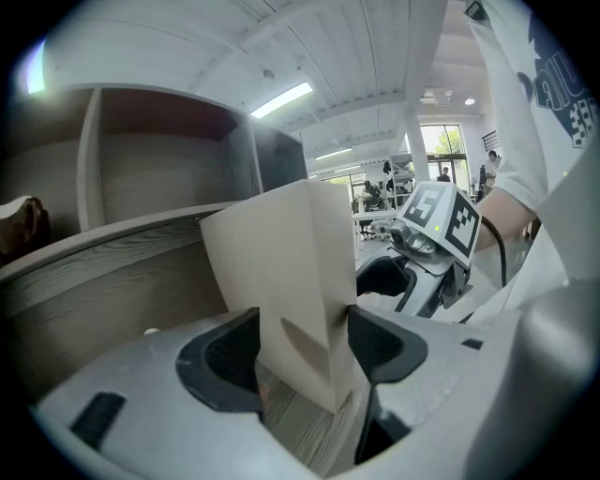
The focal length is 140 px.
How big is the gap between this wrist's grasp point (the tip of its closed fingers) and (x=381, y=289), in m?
0.153

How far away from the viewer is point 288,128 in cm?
275.4

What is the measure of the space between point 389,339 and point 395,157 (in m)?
3.858

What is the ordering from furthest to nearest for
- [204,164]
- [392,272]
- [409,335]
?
[204,164], [392,272], [409,335]

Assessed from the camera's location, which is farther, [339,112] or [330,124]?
[330,124]

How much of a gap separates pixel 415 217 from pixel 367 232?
361.7 cm

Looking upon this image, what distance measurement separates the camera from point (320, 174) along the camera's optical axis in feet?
15.726

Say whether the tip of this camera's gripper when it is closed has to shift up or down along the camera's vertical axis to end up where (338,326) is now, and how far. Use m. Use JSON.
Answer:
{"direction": "down", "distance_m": 0.020}

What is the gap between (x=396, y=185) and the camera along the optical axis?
2.939 m

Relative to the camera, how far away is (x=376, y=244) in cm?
296.1

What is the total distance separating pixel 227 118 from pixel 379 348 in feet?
1.454

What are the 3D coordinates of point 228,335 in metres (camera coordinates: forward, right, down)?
(0.066, -0.042, 0.056)

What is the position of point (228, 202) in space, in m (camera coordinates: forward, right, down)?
(0.238, -0.134, -0.065)

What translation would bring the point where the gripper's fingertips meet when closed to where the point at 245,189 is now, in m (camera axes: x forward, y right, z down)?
(0.213, -0.146, -0.172)

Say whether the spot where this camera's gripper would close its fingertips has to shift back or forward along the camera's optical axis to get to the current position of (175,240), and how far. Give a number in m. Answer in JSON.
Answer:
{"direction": "forward", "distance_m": 0.131}

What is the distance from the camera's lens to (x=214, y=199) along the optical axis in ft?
1.083

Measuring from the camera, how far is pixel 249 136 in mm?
276

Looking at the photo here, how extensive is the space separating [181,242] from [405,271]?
0.398 m

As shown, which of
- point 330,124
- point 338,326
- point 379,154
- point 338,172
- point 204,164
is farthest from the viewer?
point 338,172

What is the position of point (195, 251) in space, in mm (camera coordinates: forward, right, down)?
(286, -248, 32)

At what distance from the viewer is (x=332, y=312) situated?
9.9 cm

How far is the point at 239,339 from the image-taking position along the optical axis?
0.075 metres

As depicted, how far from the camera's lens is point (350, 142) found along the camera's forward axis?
3.651 meters

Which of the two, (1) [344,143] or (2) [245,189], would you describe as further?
(1) [344,143]

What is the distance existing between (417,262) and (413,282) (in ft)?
0.078

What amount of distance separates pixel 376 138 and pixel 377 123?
636 mm

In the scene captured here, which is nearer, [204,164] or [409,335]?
[409,335]
